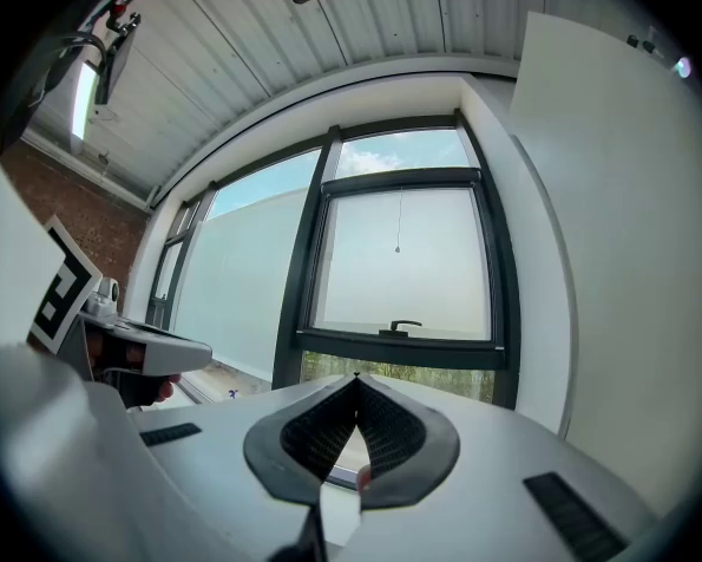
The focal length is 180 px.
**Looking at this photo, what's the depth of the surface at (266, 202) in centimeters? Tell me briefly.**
122.3cm or so.

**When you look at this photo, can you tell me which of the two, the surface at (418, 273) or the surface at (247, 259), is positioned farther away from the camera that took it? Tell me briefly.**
the surface at (247, 259)

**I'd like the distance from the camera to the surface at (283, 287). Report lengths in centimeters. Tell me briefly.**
Maybe 93.4cm.

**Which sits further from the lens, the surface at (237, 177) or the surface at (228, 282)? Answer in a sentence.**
The surface at (237, 177), it's more distant.

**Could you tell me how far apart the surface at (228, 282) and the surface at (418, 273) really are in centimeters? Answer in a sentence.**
That's roughly 123.5cm.

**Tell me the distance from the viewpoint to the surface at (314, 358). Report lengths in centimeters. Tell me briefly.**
About 81.5cm from the camera.

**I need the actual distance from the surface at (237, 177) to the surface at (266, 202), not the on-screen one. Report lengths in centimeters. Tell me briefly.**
Roughly 82.4cm.

